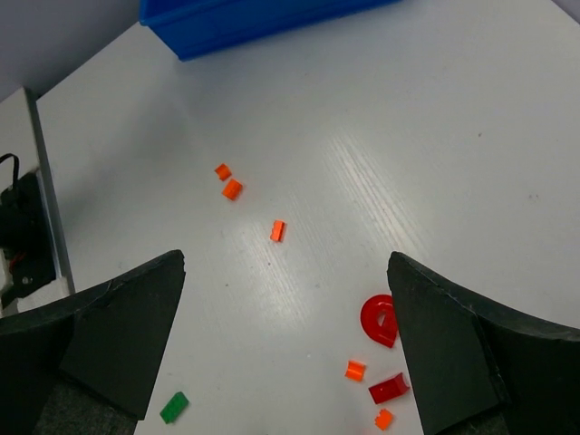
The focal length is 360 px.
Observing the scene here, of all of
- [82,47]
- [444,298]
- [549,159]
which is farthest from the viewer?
[82,47]

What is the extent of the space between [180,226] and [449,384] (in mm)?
428

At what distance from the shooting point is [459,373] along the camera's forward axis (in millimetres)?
83

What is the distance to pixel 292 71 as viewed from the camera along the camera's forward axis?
0.47m

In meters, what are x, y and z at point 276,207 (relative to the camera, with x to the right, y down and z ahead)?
(-0.024, -0.010, 0.431)

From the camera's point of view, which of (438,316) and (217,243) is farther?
(217,243)

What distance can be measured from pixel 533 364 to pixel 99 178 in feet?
1.96

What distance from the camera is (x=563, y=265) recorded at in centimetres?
32.1

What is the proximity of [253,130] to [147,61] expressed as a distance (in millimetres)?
254

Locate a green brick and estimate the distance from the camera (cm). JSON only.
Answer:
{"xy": [174, 407], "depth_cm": 40.0}

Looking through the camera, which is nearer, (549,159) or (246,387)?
(549,159)

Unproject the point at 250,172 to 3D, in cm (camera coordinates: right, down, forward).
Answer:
(-5.9, -5.5, 45.5)

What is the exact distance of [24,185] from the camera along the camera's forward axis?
0.58 m

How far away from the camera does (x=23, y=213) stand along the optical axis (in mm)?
541

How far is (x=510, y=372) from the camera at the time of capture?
6.3 centimetres

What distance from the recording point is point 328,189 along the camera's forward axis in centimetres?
41.4

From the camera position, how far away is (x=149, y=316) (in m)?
0.12

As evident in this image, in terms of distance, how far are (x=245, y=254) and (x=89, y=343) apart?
346 mm
